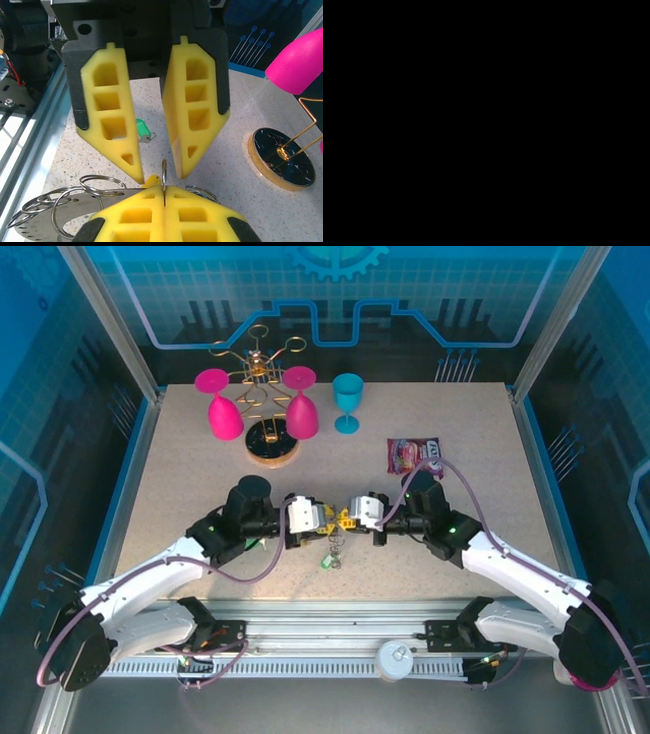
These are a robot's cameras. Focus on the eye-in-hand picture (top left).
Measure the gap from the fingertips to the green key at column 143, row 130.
About 29.2 centimeters straight-line.
